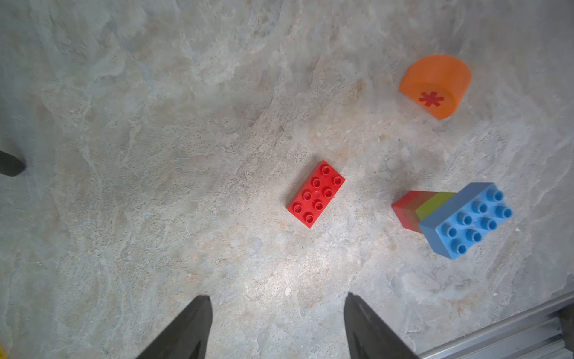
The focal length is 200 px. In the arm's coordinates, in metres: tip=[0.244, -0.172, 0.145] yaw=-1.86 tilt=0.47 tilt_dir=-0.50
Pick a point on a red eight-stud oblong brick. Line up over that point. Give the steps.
Red eight-stud oblong brick: pixel (308, 205)
Where the gripper would land: (267, 235)
Offset right in the image ~ 0.042 m
Offset up in the image ~ 0.033 m
Image right, in the arm's axes = (cos(yaw), sin(yaw)) = (cos(-1.86), sin(-1.86)) = (-0.285, -0.958)
Image up, in the arm's axes = (-sin(yaw), cos(yaw)) = (0.958, -0.285)
Move = offset right * image right + offset up * image up = 0.042 * (-0.285, -0.958) + 0.033 * (0.958, -0.285) = (0.020, -0.050) m
Target = tip + move = (0.244, -0.172) + (0.020, -0.050) = (0.264, -0.222) m
Distance to move = sqrt(0.020**2 + (-0.050)**2) = 0.054 m
Lined up to begin with (within 0.02 m)? 0.054 >= 0.02, so no
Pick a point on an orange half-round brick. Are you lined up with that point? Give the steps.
Orange half-round brick: pixel (435, 83)
Where the gripper would land: (267, 235)
Offset right in the image ~ 0.171 m
Offset up in the image ~ 0.149 m
Image right, in the arm's axes = (cos(yaw), sin(yaw)) = (cos(-1.86), sin(-1.86)) = (-0.285, -0.958)
Image up, in the arm's axes = (-sin(yaw), cos(yaw)) = (0.958, -0.285)
Move = offset right * image right + offset up * image up = 0.171 * (-0.285, -0.958) + 0.149 * (0.958, -0.285) = (0.094, -0.206) m
Target = tip + move = (0.244, -0.172) + (0.094, -0.206) = (0.338, -0.378) m
Distance to move = sqrt(0.094**2 + (-0.206)**2) = 0.226 m
Lined up (within 0.02 m)? 0.226 >= 0.02, so no
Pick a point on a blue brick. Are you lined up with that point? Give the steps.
Blue brick: pixel (475, 212)
Where the gripper would land: (267, 235)
Offset right in the image ~ 0.165 m
Offset up in the image ~ 0.031 m
Image right, in the arm's axes = (cos(yaw), sin(yaw)) = (cos(-1.86), sin(-1.86)) = (-0.285, -0.958)
Image up, in the arm's axes = (-sin(yaw), cos(yaw)) = (0.958, -0.285)
Move = offset right * image right + offset up * image up = 0.165 * (-0.285, -0.958) + 0.031 * (0.958, -0.285) = (-0.017, -0.167) m
Target = tip + move = (0.244, -0.172) + (-0.017, -0.167) = (0.227, -0.339) m
Distance to move = sqrt((-0.017)**2 + (-0.167)**2) = 0.168 m
Lined up (within 0.02 m)? 0.168 >= 0.02, so no
